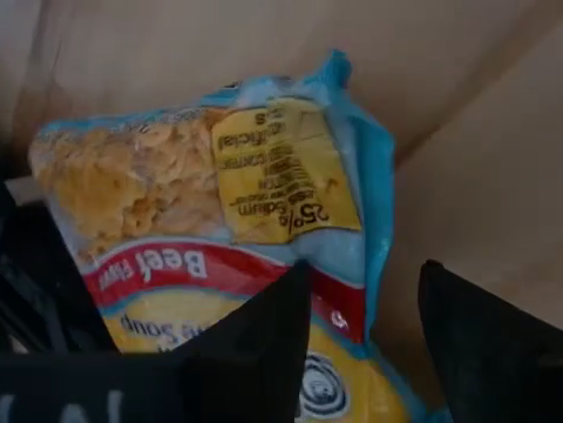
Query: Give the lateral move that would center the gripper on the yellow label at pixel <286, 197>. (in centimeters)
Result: About 2.3 cm left.
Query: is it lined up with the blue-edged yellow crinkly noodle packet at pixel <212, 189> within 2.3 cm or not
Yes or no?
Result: no
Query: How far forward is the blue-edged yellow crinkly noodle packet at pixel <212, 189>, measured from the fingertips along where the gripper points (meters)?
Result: I'd say 0.009 m.
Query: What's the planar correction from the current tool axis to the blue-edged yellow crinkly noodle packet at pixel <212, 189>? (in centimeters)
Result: Go 4.5 cm left and 2.5 cm up.
